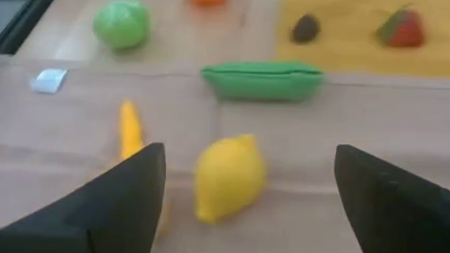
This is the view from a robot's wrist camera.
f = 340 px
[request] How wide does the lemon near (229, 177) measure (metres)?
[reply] The lemon near (229, 177) measures 0.047 metres across.
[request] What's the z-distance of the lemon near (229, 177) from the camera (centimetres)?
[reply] The estimated depth of the lemon near (229, 177) from the camera is 20.1 centimetres.
